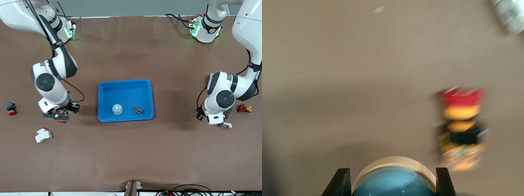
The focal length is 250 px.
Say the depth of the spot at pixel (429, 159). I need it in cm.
26.9 cm

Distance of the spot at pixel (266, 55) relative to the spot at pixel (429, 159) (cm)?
20.0 cm

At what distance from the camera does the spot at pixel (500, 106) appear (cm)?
26.5 cm

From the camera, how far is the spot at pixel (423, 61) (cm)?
25.8 cm

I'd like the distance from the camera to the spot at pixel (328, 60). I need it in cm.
25.7 cm

